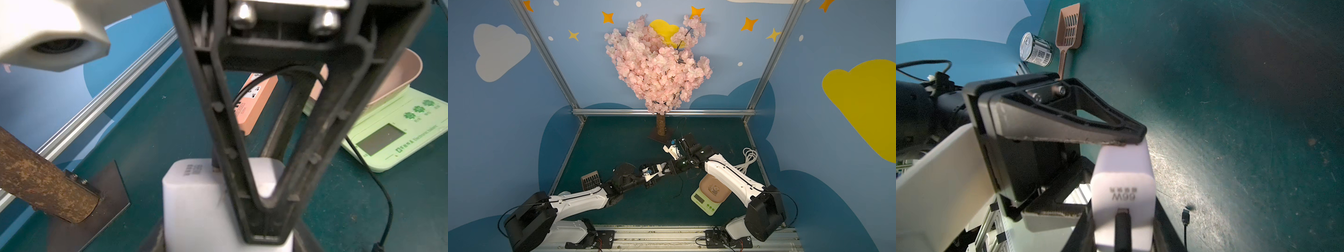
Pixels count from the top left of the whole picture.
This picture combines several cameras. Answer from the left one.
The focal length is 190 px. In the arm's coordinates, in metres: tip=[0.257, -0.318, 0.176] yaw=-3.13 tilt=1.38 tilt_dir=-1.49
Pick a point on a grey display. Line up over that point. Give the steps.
Grey display: at (381, 138)
Where the gripper would land: (228, 211)
Error right in the picture ≈ 0.149 m
Error up in the picture ≈ 0.117 m
Picture right, in the arm's axes = (cos(yaw), sin(yaw)) = (cos(-3.13), sin(-3.13)) = (-1.000, -0.012)
Picture up, in the arm's axes = (-sin(yaw), cos(yaw)) = (0.012, -1.000)
Move = error right × picture right + error up × picture up = 0.149 × (-1.000, -0.012) + 0.117 × (0.012, -1.000) = (-0.148, -0.119) m
Target = tip + move = (0.257, -0.318) + (-0.148, -0.119) = (0.109, -0.437) m
Length of the move = √((-0.148)² + (-0.119)²) = 0.190 m
Lined up before the move (within 0.02 m)? 0.190 ≥ 0.02, so no
